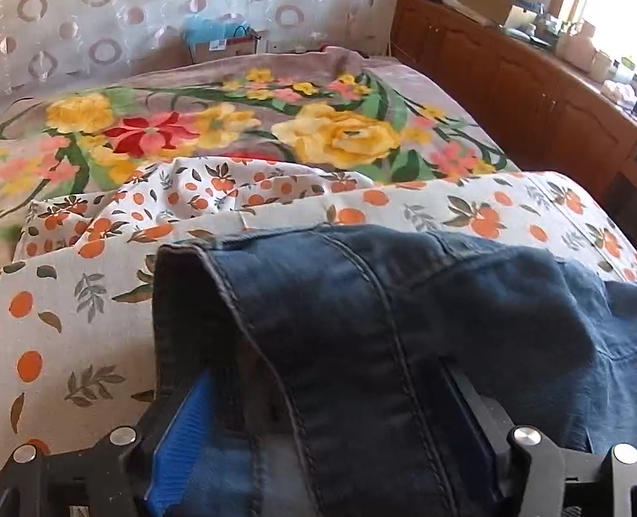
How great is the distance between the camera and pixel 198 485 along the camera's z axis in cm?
9.4

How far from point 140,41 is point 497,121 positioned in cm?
163.7

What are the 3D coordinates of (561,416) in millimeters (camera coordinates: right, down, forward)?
(99, 63, 117)

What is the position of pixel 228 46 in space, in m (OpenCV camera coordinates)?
(-0.396, -0.930, 1.397)

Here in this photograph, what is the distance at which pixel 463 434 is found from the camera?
0.076 meters

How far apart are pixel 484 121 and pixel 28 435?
5.729 feet

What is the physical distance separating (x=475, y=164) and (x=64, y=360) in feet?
3.049

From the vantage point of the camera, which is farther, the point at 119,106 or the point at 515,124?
the point at 515,124

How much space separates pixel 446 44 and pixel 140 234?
5.817ft

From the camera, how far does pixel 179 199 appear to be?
1.867ft

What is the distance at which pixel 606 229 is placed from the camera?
321mm

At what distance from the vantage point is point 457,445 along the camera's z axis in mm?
79

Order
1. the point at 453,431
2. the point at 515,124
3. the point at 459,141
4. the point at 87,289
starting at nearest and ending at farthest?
the point at 453,431 < the point at 87,289 < the point at 459,141 < the point at 515,124

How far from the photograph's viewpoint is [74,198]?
1.791ft

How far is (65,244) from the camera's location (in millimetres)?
446

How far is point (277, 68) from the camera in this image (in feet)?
3.420

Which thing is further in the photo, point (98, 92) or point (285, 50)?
point (285, 50)

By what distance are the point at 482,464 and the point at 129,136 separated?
89.4cm

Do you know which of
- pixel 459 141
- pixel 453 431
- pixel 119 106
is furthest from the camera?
pixel 459 141

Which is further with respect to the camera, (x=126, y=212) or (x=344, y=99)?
(x=344, y=99)

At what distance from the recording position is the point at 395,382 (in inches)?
4.17

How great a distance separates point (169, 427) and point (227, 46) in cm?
168.1

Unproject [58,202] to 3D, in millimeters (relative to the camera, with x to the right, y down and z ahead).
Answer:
(-454, -103, 525)
